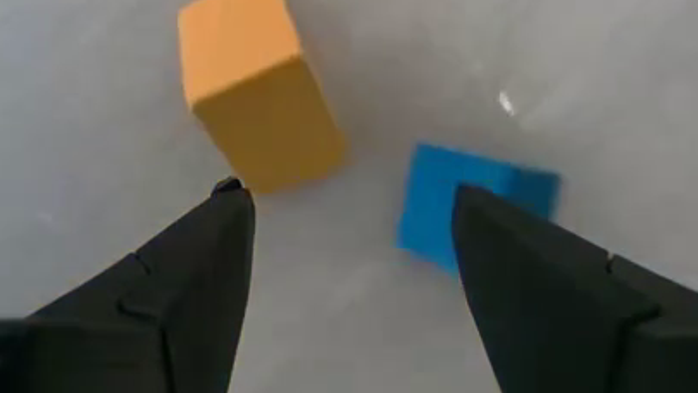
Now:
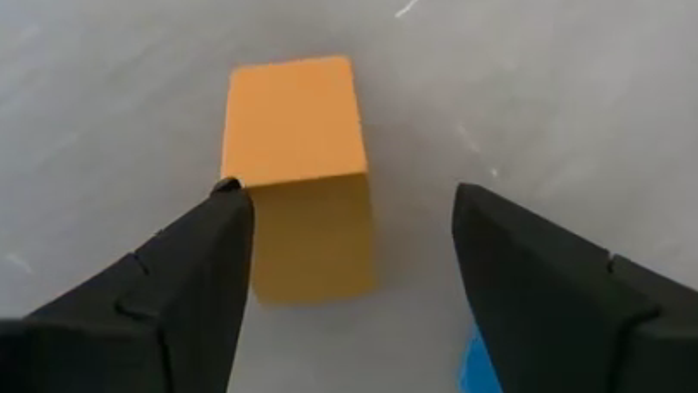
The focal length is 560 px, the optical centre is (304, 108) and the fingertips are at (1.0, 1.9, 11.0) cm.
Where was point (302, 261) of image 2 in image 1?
[264, 145]
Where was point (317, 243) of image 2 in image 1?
[274, 128]
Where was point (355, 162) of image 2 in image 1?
[290, 48]
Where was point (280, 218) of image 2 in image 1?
[235, 108]
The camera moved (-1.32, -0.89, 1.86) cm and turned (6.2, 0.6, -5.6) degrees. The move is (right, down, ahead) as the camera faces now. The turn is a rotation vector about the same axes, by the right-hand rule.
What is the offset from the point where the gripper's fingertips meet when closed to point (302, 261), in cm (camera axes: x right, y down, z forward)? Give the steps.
Same point in image 1: (264, 145)
Lens distortion: small
Corrected for the turn = (264, 145) rotated by (-6.2, -0.6, 5.6) degrees = (251, 202)
Shift in y = 202 − 261 = -59 px
Pixels from centre = 202 − 108 = 94 px
Depth = (focal length × move down − pixels from centre × move ahead) / shift = (560 × (-0.89) − 94 × 1.86) / (-59) = (-498.4 − 174.84) / (-59) = -673.24 / (-59) = 11.4 cm
Right of the camera = (x − centre x) × depth / focal length = (302 − 304) × 11.4 / 560 = 0.0 cm
Down from the camera = (y − centre y) × depth / focal length = (261 − 108) × 11.4 / 560 = 3.1 cm
Offset = (right, down, depth) − fingertips = (0.0, 3.1, 11.4) − (1.0, 1.9, 11.0) = (-1.0, 1.2, 0.4) cm
Would the fingertips close on that exact spot? maybe
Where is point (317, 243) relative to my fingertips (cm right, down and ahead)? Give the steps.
Same point in image 1: (274, 128)
Lens distortion: small
Corrected for the turn = (274, 128) rotated by (-6.2, -0.6, 5.6) degrees = (263, 186)
Shift in y = 186 − 243 = -57 px
Pixels from centre = 186 − 108 = 78 px
Depth = (focal length × move down − pixels from centre × move ahead) / shift = (560 × (-0.89) − 78 × 1.86) / (-57) = (-498.4 − 145.08) / (-57) = -643.48 / (-57) = 11.3 cm
Right of the camera = (x − centre x) × depth / focal length = (317 − 304) × 11.3 / 560 = 0.3 cm
Down from the camera = (y − centre y) × depth / focal length = (243 − 108) × 11.3 / 560 = 2.7 cm
Offset = (right, down, depth) − fingertips = (0.3, 2.7, 11.3) − (1.0, 1.9, 11.0) = (-0.7, 0.8, 0.3) cm
Would the fingertips close on that exact spot? yes
